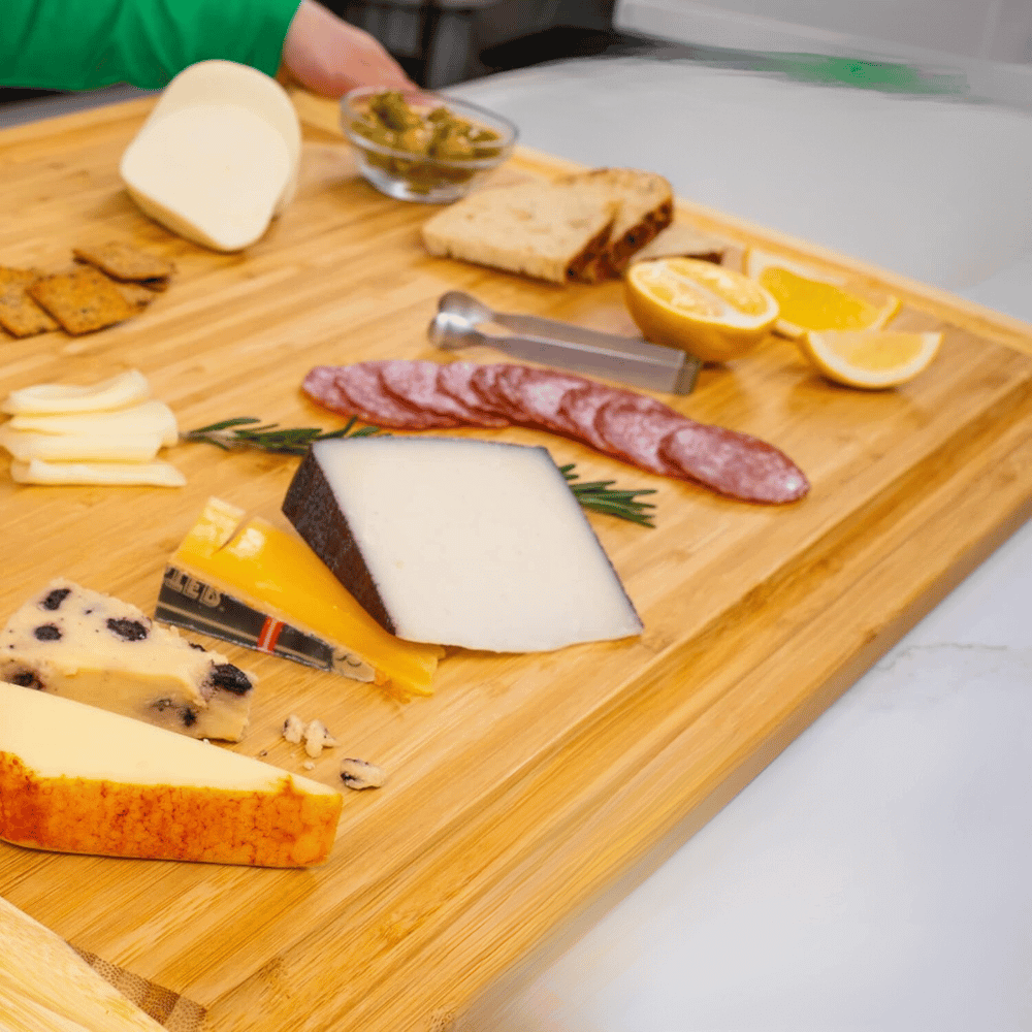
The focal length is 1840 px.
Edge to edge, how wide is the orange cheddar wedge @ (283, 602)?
3.8 centimeters
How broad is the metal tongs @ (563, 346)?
1.9 centimeters
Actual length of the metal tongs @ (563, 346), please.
11.4 centimeters
